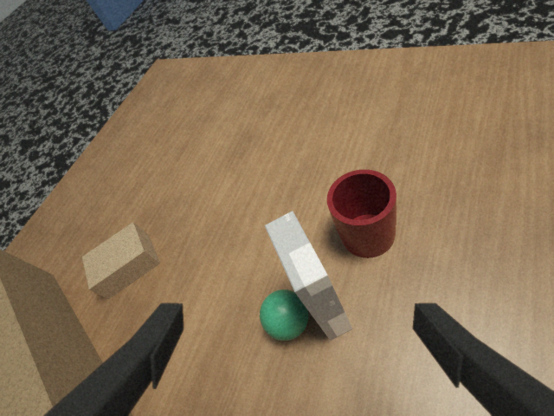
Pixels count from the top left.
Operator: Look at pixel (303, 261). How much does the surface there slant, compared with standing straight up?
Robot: Approx. 90°.
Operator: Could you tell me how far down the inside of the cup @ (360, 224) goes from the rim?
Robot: Approx. 2.5 inches.
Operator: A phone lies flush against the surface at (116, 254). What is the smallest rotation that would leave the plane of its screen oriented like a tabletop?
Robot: Approx. 0°.
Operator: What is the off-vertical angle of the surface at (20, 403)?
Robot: Approx. 90°.
